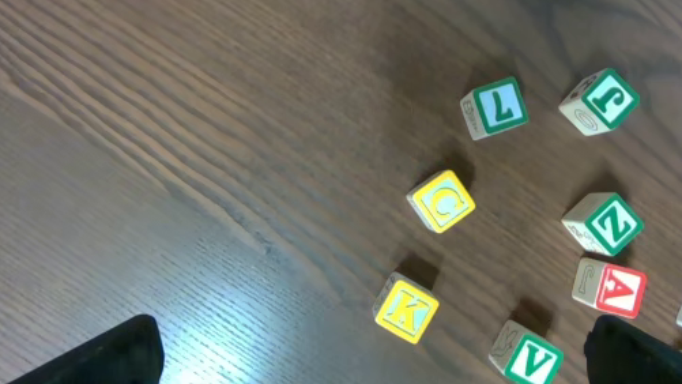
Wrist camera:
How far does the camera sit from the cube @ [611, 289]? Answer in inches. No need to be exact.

The camera is 11in from the cube @ [611, 289].

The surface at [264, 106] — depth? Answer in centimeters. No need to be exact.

30cm from the camera.

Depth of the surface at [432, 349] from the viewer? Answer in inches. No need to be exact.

Its depth is about 12in.

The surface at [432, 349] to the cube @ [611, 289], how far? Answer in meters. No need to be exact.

Close to 0.12m.

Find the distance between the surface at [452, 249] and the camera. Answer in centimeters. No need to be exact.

The camera is 30cm from the surface at [452, 249].

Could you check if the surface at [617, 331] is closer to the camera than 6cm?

No

